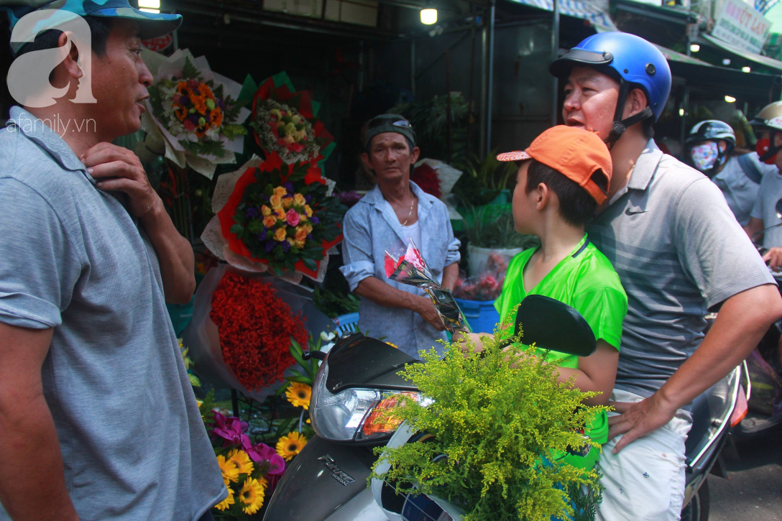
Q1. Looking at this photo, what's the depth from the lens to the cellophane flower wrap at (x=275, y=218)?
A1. Close to 256.0 centimeters.

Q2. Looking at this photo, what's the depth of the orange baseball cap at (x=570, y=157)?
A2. Close to 160.9 centimeters.

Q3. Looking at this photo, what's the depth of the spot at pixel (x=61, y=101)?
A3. Close to 130.6 centimeters.

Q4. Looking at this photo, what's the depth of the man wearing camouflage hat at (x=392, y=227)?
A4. Close to 265.6 centimeters.

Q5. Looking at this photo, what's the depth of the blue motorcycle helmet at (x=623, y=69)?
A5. Close to 177.6 centimeters.

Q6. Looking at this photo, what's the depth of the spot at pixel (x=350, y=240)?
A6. Close to 267.8 centimeters.

